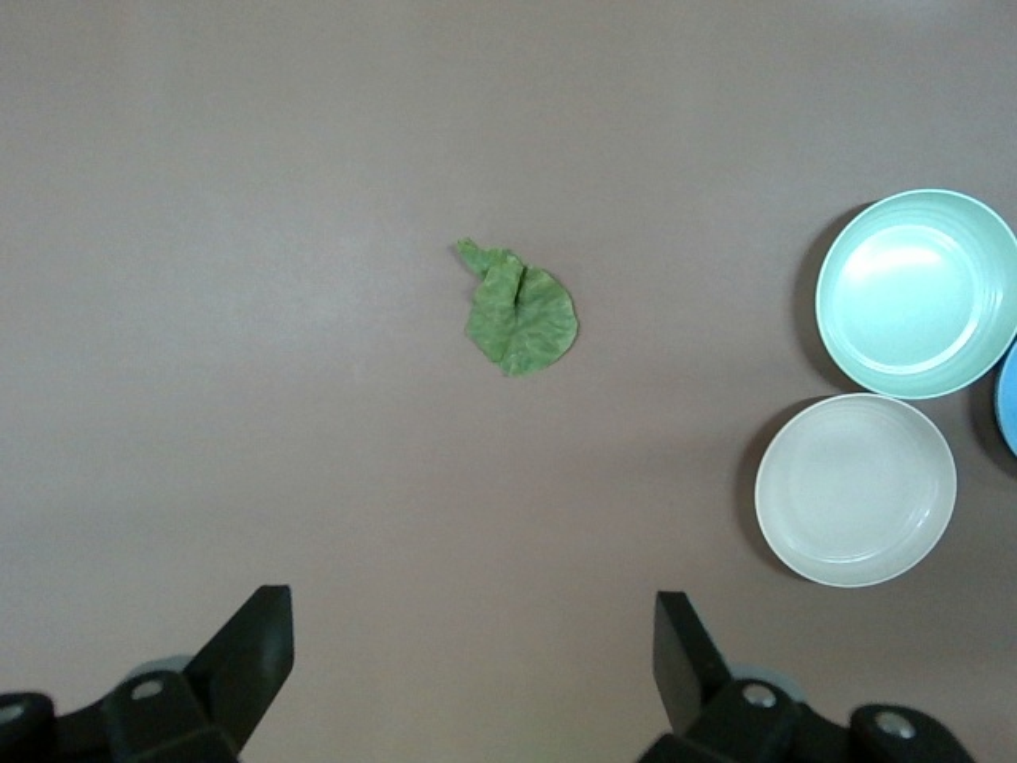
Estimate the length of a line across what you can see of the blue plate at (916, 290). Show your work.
True span ≈ 19.7 cm
Edge pixels: (916, 191), (916, 398)
Apparent span = 398 - 191 = 207 px
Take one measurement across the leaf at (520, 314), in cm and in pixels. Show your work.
True span ≈ 11.5 cm
Edge pixels: (515, 256), (527, 373)
Apparent span = sqrt((527 - 515)^2 + (373 - 256)^2) = 118 px
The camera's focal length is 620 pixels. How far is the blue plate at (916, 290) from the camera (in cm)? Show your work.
Depth = focal length * true span / apparent span = 620 * 19.7 / 207 = 59.0 cm
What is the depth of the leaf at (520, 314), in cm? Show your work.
Depth = focal length * true span / apparent span = 620 * 11.5 / 118 = 60.4 cm
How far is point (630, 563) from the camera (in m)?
0.643
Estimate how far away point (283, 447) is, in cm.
63.6
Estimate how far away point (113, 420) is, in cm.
63.5
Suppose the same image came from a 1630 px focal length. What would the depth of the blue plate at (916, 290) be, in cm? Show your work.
Depth = focal length * true span / apparent span = 1630 * 19.7 / 207 = 155.1 cm
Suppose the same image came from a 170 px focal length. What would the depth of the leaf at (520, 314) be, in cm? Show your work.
Depth = focal length * true span / apparent span = 170 * 11.5 / 118 = 16.6 cm
